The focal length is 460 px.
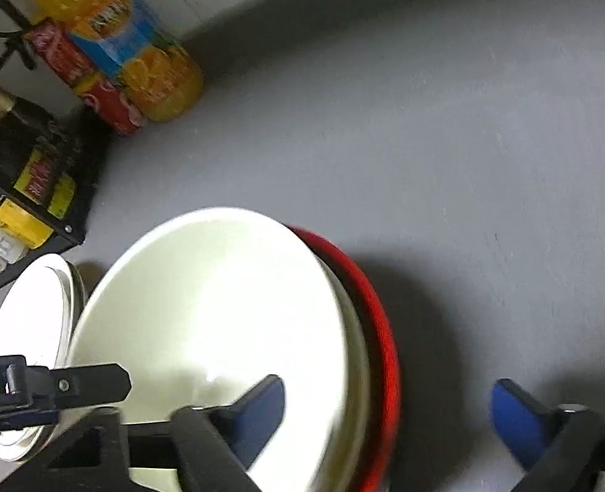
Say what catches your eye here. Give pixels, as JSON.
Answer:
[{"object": "red bowl", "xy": [384, 361]}]

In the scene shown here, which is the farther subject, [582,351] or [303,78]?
[303,78]

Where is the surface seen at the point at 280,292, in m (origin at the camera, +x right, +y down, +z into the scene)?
(-0.009, 0.018, 0.181)

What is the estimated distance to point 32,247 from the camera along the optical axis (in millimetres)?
477

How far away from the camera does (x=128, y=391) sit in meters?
0.182

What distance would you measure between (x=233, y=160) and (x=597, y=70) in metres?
0.303

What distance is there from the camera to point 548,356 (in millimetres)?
196

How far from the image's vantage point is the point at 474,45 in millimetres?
325

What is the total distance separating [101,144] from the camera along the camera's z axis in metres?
0.550

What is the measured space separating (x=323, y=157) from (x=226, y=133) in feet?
0.424

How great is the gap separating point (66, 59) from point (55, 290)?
25.9cm

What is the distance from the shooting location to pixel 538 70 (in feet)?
0.927

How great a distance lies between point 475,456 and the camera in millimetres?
191

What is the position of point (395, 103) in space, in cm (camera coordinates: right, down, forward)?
(6.8, -10.9, 33.1)

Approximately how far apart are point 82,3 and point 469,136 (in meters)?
0.372

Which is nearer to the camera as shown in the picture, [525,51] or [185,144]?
[525,51]

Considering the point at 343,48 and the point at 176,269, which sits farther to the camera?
the point at 343,48

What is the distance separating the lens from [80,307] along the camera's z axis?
13.67 inches
